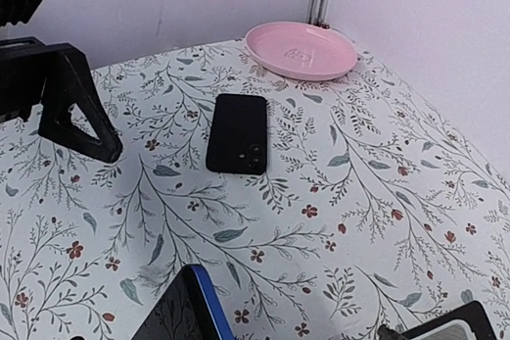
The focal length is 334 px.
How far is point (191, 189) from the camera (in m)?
0.365
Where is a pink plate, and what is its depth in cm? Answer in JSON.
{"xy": [299, 49], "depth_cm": 57.0}
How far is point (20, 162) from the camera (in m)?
0.387
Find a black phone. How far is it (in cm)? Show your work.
Location: (238, 131)
Endpoints: (210, 132), (268, 136)
Apparent span = √((268 - 210)² + (136 - 132)²) = 58 px
Real span ≈ 7.2 cm
Distance = focal length × real span / apparent span = 334 × 7.2 / 58 = 41.5 cm
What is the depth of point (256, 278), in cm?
30.1
